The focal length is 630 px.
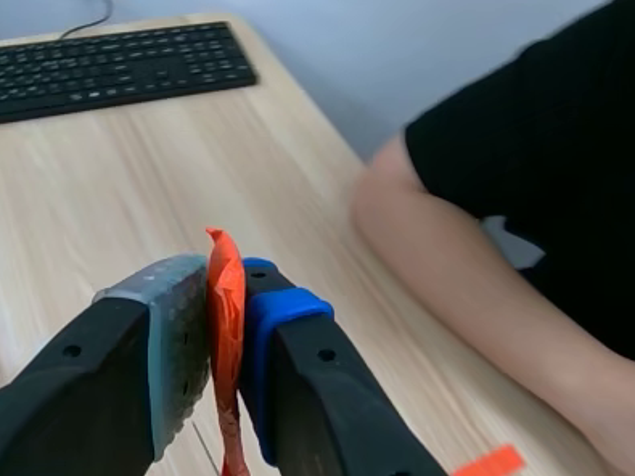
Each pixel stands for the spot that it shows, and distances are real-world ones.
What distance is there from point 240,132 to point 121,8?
33.9 centimetres

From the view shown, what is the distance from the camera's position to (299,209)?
2.080 feet

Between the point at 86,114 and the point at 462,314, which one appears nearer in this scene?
the point at 462,314

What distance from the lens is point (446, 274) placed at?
530 mm

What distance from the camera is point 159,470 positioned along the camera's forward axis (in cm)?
43.4

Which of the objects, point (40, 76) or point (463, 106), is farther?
point (40, 76)

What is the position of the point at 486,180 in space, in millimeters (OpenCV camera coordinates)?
(137, -46, 524)

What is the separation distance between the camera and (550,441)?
50.7 cm

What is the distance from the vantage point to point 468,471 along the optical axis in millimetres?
476

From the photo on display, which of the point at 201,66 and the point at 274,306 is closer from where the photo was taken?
the point at 274,306

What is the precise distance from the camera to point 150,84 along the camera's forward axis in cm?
70.3

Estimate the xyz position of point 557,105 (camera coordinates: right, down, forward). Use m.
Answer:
(0.176, -0.098, 0.479)

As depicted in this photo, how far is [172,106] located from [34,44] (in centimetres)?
17.9

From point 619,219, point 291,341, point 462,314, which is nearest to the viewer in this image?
point 291,341

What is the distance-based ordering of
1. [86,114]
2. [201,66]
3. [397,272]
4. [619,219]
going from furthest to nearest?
[201,66], [86,114], [397,272], [619,219]

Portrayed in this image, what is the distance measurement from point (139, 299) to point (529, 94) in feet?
1.48

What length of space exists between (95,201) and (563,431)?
0.46 m

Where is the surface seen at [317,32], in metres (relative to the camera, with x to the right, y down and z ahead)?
(-0.001, -0.272, 0.850)

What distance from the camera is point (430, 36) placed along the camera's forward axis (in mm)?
820

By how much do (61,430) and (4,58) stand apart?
721 millimetres

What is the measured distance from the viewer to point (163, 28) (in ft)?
2.54

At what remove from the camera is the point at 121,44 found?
0.74 metres

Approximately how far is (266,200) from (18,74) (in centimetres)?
31.0
